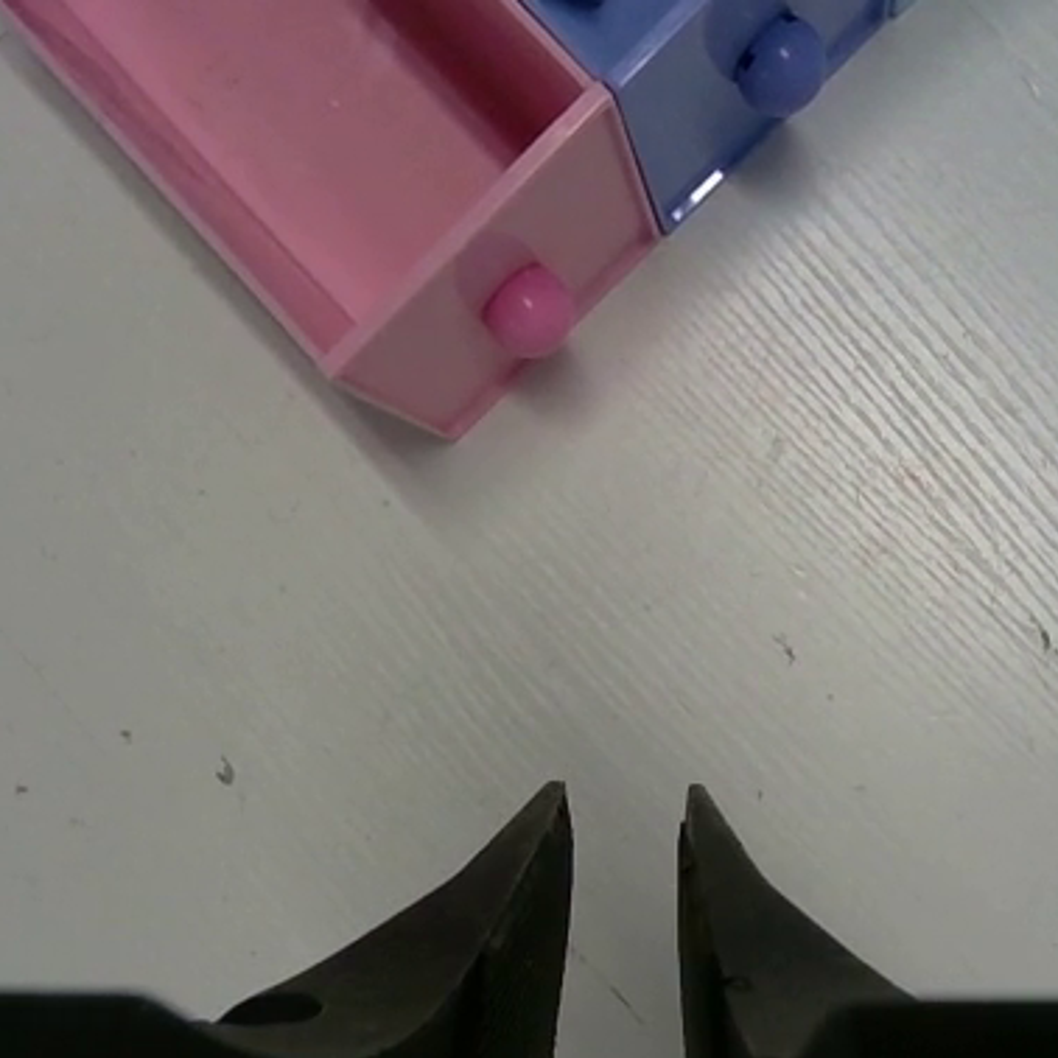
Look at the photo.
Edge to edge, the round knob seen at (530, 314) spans 2 cm.
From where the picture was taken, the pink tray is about 28 cm away.
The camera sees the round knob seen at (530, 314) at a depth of 23 cm.
